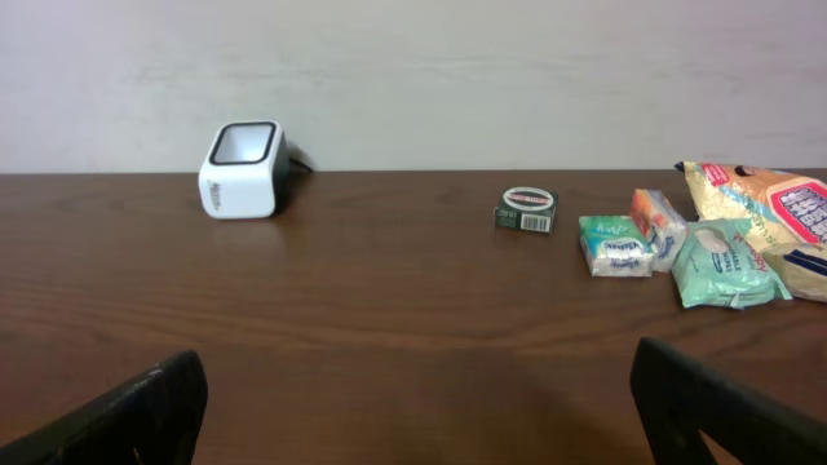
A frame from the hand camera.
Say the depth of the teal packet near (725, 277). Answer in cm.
The camera is 34 cm from the teal packet near (725, 277).
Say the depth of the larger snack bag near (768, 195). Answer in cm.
The camera is 43 cm from the larger snack bag near (768, 195).
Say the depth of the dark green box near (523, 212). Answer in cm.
The camera is 45 cm from the dark green box near (523, 212).
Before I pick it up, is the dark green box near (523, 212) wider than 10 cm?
No.
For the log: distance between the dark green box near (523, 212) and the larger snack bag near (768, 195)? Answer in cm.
Around 25 cm, point to point.
